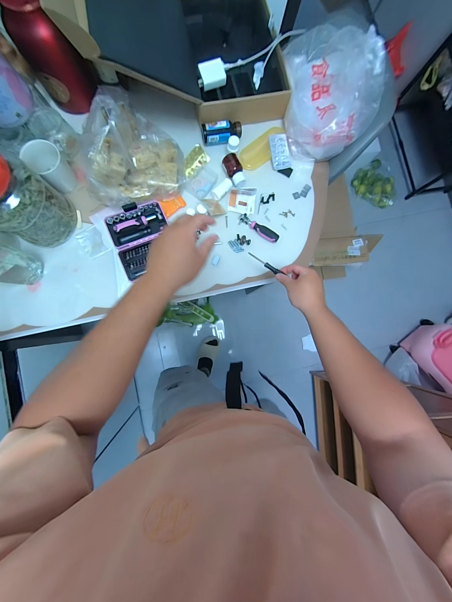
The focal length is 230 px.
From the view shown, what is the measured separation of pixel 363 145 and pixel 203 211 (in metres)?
0.477

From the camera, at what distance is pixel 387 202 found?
4.793 feet

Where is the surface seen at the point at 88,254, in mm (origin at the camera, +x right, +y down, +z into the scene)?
(-362, -123, 604)

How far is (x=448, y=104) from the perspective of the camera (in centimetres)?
118.8

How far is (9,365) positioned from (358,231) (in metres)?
1.872

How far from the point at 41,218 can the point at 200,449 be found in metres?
0.572

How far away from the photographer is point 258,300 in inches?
53.47

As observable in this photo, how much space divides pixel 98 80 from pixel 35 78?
0.476 ft

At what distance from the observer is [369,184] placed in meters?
1.434

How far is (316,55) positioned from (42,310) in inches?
38.99

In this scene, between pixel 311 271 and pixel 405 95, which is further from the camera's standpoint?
pixel 405 95

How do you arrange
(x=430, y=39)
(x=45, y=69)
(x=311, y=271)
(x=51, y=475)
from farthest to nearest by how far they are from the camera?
(x=430, y=39), (x=45, y=69), (x=311, y=271), (x=51, y=475)

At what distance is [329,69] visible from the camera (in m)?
0.614

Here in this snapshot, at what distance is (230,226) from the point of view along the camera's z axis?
2.131 feet

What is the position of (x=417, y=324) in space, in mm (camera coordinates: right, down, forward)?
(1217, 147, 1460)

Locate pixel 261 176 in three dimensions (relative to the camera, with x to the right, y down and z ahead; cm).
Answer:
(10.3, -36.4, 66.9)

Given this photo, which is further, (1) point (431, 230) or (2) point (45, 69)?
(1) point (431, 230)

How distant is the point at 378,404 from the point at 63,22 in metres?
0.758

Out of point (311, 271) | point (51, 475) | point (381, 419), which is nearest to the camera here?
point (51, 475)

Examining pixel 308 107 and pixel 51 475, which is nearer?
pixel 51 475

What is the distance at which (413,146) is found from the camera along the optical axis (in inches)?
55.99

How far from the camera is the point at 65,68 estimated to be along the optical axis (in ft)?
1.806

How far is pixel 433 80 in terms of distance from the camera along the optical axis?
1202 millimetres
